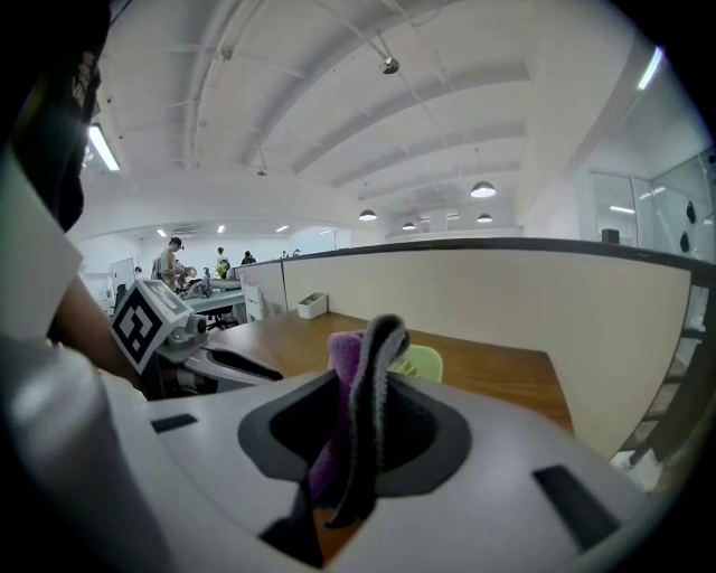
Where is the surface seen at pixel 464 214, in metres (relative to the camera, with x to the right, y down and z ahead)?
(3.668, -2.504, 5.107)

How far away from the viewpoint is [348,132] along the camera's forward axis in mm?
2840

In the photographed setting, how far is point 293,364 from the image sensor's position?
38.1cm

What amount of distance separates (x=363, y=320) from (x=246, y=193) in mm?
4845

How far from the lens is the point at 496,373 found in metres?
0.278

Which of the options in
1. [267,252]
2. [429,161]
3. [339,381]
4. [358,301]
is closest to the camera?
[339,381]

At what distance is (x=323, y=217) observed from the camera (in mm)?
4954

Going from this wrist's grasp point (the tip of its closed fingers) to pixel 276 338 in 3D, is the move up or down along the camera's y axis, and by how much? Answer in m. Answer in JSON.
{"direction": "down", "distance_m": 0.127}

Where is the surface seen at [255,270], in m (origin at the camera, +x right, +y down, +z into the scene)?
(-0.986, -0.145, 1.440)

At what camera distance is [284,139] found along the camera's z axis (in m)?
2.714

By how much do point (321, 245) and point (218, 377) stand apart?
6096 mm

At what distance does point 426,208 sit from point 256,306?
20.720 ft

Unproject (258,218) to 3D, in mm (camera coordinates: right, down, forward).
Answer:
(-2667, -1764, 3890)

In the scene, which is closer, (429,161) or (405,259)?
(405,259)

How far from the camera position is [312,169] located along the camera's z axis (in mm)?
4046

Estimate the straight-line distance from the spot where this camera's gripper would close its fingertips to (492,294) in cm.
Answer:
44.3

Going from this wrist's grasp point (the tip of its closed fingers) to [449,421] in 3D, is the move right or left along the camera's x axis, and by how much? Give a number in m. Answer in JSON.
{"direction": "right", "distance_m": 0.040}

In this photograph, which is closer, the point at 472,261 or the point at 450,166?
the point at 472,261

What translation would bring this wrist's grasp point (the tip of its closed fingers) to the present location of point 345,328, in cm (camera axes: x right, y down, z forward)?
(-4.6, 9.9, 47.9)

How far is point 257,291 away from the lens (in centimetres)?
100.2

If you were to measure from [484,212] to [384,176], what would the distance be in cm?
358.0

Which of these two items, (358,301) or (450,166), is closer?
(358,301)

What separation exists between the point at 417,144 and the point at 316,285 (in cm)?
441.0

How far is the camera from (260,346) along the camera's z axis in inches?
18.58

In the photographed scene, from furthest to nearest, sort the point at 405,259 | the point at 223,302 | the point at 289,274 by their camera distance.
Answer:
the point at 223,302 > the point at 289,274 > the point at 405,259

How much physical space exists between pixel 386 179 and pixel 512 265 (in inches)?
211.44

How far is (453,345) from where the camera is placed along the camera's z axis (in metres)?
0.418
